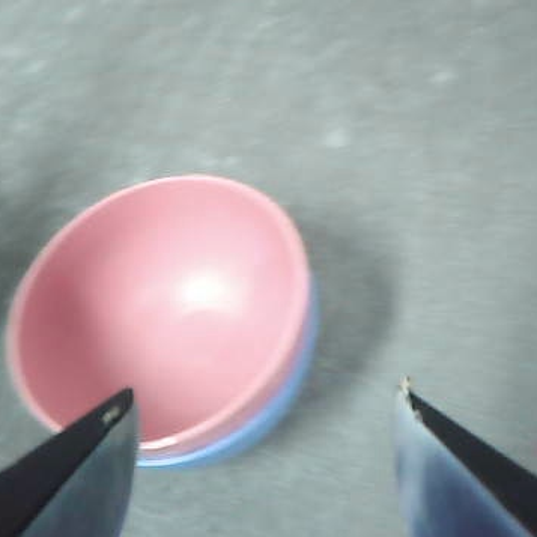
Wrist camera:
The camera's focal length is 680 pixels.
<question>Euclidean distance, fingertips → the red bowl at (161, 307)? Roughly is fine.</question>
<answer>27 centimetres.</answer>
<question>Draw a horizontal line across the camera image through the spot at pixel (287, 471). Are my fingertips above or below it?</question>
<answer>Above.</answer>
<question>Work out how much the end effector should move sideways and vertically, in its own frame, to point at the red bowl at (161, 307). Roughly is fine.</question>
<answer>Left by 6 centimetres, down by 9 centimetres.</answer>
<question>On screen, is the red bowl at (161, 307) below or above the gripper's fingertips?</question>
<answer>Above.</answer>
